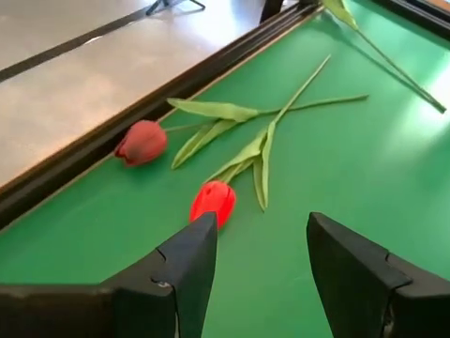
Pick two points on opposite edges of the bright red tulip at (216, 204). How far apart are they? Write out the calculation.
Actual size: about 3.3 cm
Edges: (195, 197), (233, 210)
Apparent size = sqrt((233 - 195)^2 + (210 - 197)^2) = 40 px
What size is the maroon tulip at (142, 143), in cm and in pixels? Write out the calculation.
Actual size: about 4.6 cm
Edges: (126, 164), (159, 124)
Apparent size = sqrt((159 - 126)^2 + (164 - 124)^2) = 52 px
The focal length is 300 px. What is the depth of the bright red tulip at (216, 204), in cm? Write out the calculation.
Depth = focal length * actual size / apparent size = 300 * 3.3 / 40 = 24.8 cm
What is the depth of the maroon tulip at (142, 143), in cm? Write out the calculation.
Depth = focal length * actual size / apparent size = 300 * 4.6 / 52 = 26.5 cm
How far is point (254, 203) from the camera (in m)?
0.282
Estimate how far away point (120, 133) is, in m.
0.283
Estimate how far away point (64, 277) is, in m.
0.220
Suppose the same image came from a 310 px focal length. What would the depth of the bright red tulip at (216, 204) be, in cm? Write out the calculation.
Depth = focal length * actual size / apparent size = 310 * 3.3 / 40 = 25.6 cm
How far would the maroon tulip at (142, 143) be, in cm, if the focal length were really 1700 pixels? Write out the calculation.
Depth = focal length * actual size / apparent size = 1700 * 4.6 / 52 = 150.4 cm
